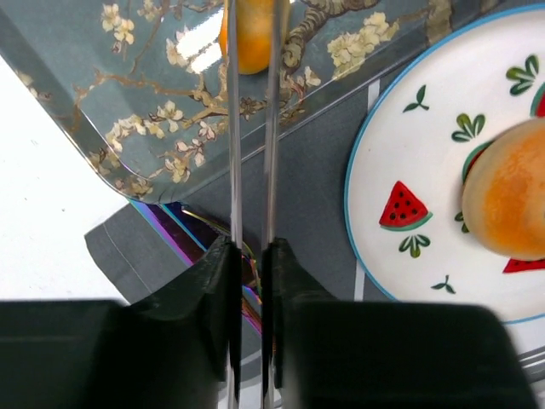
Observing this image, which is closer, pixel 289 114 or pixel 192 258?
pixel 289 114

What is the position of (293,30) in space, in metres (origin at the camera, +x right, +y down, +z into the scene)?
(0.016, -0.106, 0.199)

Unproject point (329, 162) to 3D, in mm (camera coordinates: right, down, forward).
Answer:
(43, -30, 224)

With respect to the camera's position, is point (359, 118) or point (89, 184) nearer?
point (359, 118)

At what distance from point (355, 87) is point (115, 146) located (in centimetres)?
16.5

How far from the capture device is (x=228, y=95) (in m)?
0.21

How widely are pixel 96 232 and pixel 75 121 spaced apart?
0.267 ft

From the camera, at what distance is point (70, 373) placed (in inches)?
1.19

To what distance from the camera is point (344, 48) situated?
20.2 cm

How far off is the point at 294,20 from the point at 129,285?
22.2cm

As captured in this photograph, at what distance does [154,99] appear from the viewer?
8.58 inches

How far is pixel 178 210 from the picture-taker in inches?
9.52

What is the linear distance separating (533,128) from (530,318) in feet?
0.46

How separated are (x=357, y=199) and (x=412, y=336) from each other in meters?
0.20

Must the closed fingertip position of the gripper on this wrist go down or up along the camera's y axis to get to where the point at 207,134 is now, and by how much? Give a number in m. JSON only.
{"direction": "up", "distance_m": 0.066}

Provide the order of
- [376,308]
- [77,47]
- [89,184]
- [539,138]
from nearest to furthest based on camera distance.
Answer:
1. [376,308]
2. [539,138]
3. [77,47]
4. [89,184]

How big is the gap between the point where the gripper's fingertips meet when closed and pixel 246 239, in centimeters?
9.8

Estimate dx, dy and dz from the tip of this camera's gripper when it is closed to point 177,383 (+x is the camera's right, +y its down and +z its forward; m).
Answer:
(-0.010, 0.015, -0.091)

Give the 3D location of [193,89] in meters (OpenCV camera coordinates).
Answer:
(-0.047, -0.076, 0.215)

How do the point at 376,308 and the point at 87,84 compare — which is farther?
the point at 87,84

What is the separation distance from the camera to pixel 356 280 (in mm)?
254

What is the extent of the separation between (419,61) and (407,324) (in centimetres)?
19.5

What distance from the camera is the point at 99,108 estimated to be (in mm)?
222

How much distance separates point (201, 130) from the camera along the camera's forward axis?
0.734ft

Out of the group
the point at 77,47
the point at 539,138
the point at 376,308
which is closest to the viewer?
the point at 376,308

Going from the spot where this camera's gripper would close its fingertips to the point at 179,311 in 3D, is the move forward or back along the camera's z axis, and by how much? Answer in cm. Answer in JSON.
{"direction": "back", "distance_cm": 8.0}

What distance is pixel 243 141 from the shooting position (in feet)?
0.73
